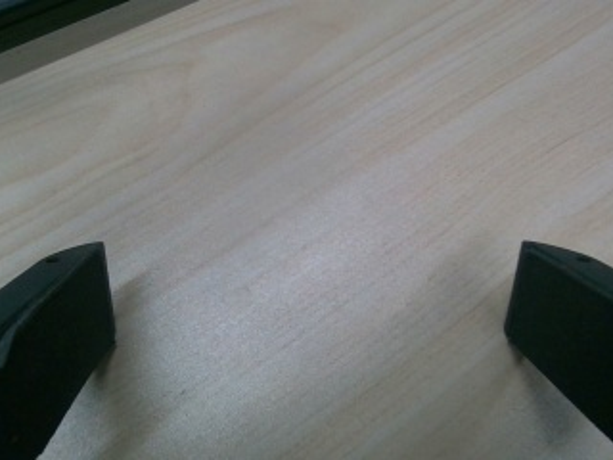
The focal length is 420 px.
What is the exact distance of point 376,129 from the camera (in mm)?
128

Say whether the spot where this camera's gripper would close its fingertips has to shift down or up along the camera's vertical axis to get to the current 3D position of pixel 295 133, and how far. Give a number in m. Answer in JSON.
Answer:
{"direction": "up", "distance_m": 0.037}

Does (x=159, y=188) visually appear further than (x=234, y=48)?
No

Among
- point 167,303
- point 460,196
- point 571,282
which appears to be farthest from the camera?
point 460,196

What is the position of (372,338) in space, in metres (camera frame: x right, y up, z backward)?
(0.015, -0.026, -0.101)

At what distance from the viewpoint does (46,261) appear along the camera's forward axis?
0.235ft

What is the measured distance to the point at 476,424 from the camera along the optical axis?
0.095 meters

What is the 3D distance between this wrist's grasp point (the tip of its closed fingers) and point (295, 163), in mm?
27

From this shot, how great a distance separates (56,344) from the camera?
6.3 centimetres

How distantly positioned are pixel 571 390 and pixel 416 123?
8.2 cm

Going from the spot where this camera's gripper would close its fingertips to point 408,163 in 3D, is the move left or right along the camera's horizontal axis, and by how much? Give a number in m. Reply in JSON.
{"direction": "right", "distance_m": 0.030}

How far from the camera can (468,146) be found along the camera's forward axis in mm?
128

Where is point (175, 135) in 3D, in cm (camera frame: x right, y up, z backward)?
(-3.9, 2.8, -12.1)

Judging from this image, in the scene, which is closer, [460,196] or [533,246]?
[533,246]

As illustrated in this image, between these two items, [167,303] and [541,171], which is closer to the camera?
[167,303]

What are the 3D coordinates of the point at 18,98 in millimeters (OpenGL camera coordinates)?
(-90, 41, -122)

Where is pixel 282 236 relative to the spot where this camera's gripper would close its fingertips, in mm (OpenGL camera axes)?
(-6, 6, 4)

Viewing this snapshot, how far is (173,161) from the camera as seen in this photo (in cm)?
11.7

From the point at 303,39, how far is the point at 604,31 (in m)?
0.106

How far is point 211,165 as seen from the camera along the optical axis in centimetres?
11.8

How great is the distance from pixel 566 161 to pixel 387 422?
0.092 metres

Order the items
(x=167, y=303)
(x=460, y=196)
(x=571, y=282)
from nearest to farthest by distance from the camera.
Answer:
(x=571, y=282)
(x=167, y=303)
(x=460, y=196)

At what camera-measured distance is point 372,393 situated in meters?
0.095

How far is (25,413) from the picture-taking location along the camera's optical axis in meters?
0.056

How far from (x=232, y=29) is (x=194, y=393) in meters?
0.118

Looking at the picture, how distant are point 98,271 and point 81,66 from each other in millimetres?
88
